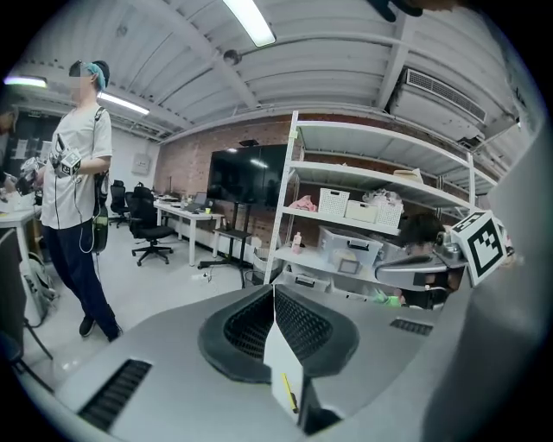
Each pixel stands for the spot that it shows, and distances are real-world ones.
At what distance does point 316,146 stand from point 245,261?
6.632ft

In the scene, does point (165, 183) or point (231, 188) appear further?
point (165, 183)

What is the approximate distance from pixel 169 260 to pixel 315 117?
3.117 meters

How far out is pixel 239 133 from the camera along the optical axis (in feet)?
6.792

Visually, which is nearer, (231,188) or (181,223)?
(231,188)

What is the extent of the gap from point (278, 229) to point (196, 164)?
8.417ft

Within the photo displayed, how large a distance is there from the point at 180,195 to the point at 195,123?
2.006 meters

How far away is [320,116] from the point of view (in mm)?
1559

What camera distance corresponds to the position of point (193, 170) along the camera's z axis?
253.1 cm

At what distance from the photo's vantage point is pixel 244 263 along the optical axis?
2.017 m

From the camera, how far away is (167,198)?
2.310 meters

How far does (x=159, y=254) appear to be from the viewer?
155.7 cm

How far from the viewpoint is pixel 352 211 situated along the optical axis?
3.162ft

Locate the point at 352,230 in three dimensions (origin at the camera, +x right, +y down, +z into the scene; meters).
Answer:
(0.975, 0.103, 1.480)

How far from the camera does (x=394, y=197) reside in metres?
0.908

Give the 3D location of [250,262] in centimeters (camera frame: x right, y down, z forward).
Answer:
(-39.3, 67.0, 209.5)

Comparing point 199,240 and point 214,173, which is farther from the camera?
point 199,240
